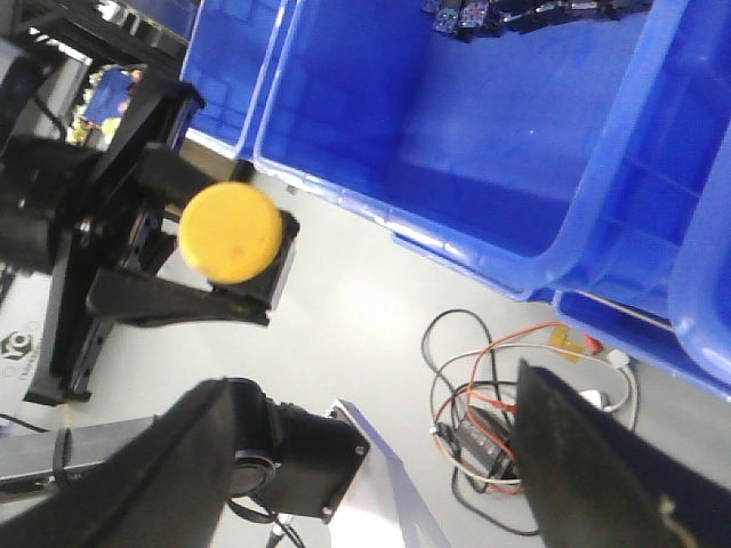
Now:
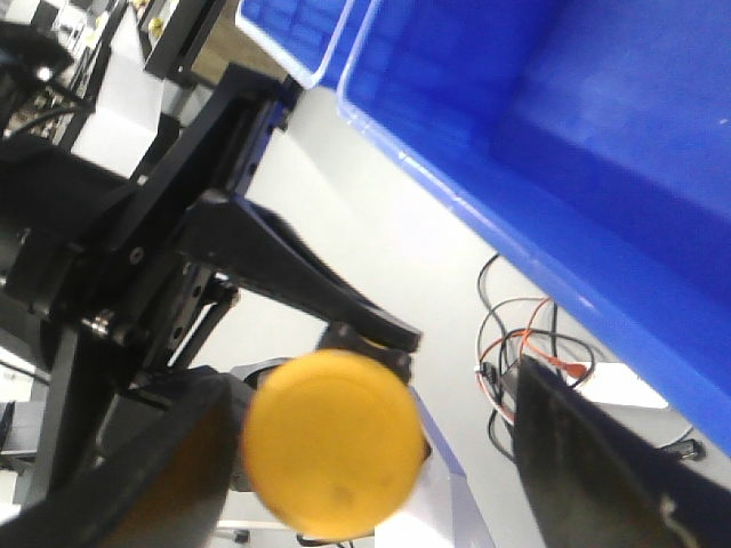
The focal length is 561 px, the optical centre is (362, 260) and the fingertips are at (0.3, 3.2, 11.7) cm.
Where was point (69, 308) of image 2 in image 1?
[66, 213]
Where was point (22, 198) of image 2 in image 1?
[28, 158]
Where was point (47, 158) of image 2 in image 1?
[46, 142]
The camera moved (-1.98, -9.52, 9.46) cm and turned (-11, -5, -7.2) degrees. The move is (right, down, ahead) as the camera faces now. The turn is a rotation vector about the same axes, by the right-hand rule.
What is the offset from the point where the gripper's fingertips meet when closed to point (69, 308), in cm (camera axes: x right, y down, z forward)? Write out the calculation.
Same point in image 1: (66, 213)
Lens distortion: small
With the camera's turn undone = (66, 213) rotated by (11, 5, 7.2) degrees = (130, 72)
Disparity in y = 72 - 308 = -236 px
Pixels from centre = 72 - 260 = -188 px
Depth = (focal length × move down - pixels from centre × move ahead) / disparity = (561 × (-9.52) - (-188) × 9.46) / (-236) = (-5340.72 - (-1778.48)) / (-236) = -3562.24 / (-236) = 15.1 cm
Right of the camera = (x - centre x) × depth / focal length = (69 - 362) × 15.1 / 561 = -7.9 cm
Down from the camera = (y - centre y) × depth / focal length = (308 - 260) × 15.1 / 561 = 1.3 cm
Offset = (right, down, depth) - fingertips = (-7.9, 1.3, 15.1) - (0.3, 3.2, 11.7) = (-8.2, -1.9, 3.4) cm
Between the fingers? no
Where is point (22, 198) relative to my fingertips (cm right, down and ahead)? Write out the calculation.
Same point in image 1: (28, 158)
Lens distortion: small
With the camera's turn undone = (28, 158) rotated by (11, 5, 7.2) degrees = (95, 9)
Disparity in y = 9 - 198 = -189 px
Pixels from centre = 9 - 260 = -251 px
Depth = (focal length × move down - pixels from centre × move ahead) / disparity = (561 × (-9.52) - (-251) × 9.46) / (-189) = (-5340.72 - (-2374.46)) / (-189) = -2966.26 / (-189) = 15.7 cm
Right of the camera = (x - centre x) × depth / focal length = (22 - 362) × 15.7 / 561 = -9.5 cm
Down from the camera = (y - centre y) × depth / focal length = (198 - 260) × 15.7 / 561 = -1.7 cm
Offset = (right, down, depth) - fingertips = (-9.5, -1.7, 15.7) - (0.3, 3.2, 11.7) = (-9.8, -4.9, 4.0) cm
Between the fingers? no
